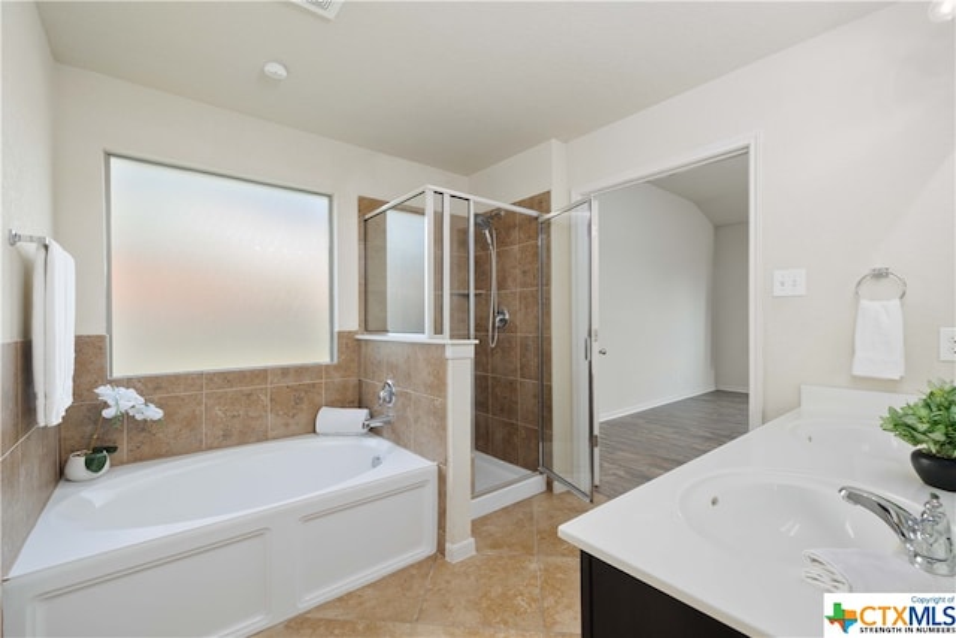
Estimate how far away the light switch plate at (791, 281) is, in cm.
185.7
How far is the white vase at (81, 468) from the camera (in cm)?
187.4
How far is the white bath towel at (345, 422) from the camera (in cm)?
260.0
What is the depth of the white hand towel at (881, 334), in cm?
158.6
